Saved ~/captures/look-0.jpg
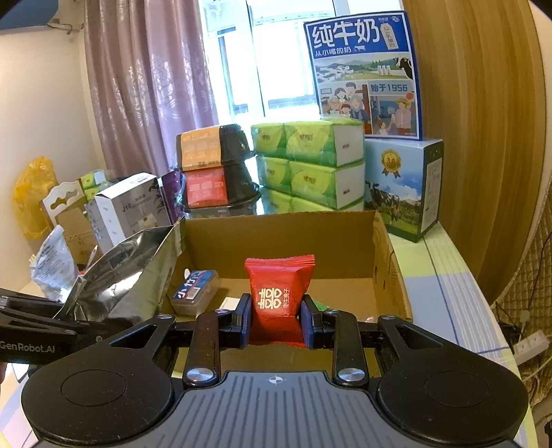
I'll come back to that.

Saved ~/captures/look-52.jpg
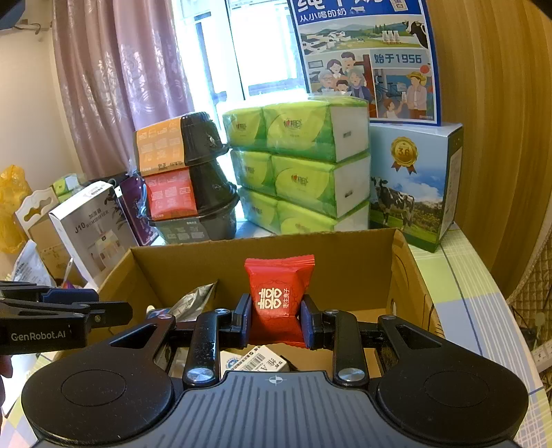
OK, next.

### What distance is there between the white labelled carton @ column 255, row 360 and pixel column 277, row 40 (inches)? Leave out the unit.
67.2

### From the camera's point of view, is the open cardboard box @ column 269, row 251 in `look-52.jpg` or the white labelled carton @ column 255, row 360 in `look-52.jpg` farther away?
open cardboard box

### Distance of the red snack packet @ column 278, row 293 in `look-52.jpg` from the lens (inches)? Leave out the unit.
5.4

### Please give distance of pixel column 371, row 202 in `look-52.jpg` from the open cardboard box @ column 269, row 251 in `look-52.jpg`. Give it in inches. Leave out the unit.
10.0

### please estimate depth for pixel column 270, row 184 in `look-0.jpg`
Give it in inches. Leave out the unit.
24.2

